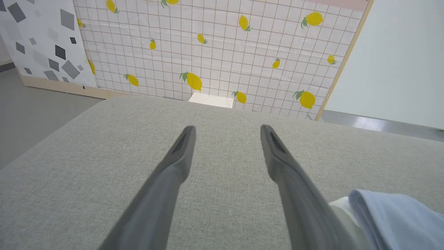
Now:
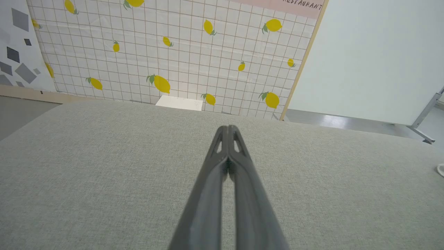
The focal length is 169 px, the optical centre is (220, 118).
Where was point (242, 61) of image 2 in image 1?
[277, 58]
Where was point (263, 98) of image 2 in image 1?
[297, 98]
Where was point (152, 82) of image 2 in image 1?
[184, 79]
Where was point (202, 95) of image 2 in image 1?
[233, 93]
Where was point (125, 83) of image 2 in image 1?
[159, 80]
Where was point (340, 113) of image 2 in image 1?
[384, 116]
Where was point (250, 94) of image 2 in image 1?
[284, 93]
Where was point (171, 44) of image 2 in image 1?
[205, 41]
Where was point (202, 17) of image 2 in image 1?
[237, 13]
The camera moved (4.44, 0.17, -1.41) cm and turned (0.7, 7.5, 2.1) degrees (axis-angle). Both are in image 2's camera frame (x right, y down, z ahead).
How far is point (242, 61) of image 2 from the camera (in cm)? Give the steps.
Same point in image 1: (277, 58)
Lens distortion: small
Without the rotation = (277, 58) rotated by (-0.7, -7.5, -2.1) degrees = (251, 61)
Parallax in x = 251 − 242 = 9 px, too small to triangulate
Depth by eye ≈ 82.6 cm
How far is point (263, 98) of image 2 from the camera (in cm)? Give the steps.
Same point in image 1: (297, 98)
Lens distortion: small
Without the rotation = (297, 98) rotated by (-0.7, -7.5, -2.1) degrees = (271, 99)
Parallax in x = 271 − 263 = 8 px, too small to triangulate
Depth by eye ≈ 93.2 cm
